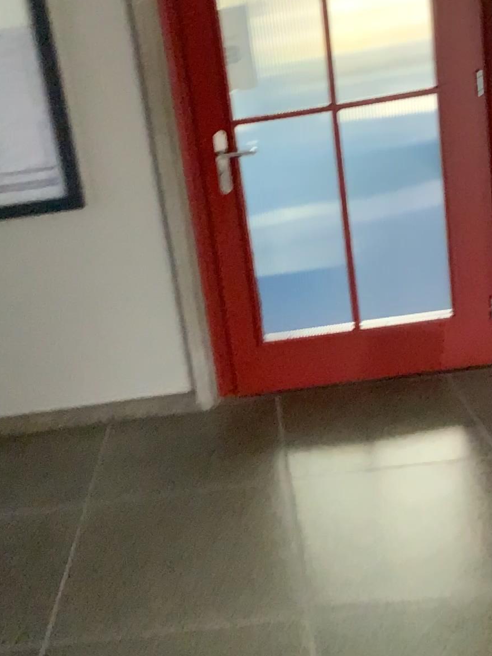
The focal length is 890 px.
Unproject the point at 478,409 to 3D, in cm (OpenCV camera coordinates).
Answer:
(83, 29, 324)

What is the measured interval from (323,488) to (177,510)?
1.54ft

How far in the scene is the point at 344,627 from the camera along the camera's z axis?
2.21m

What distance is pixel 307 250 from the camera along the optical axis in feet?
11.3

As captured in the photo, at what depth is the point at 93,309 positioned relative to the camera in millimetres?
3448

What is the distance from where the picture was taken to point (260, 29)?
3192mm

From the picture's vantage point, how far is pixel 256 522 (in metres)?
2.73

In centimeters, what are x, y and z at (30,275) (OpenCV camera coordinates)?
(-83, -20, 341)

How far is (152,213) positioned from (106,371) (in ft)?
2.19

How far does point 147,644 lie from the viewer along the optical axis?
88.6 inches

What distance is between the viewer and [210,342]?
3534mm

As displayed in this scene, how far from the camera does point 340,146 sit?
10.9 feet

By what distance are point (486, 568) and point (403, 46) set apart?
186 centimetres

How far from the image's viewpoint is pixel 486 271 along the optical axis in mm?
3473

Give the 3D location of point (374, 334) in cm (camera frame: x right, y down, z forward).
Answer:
(50, 2, 355)

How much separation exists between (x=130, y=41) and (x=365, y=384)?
1596mm
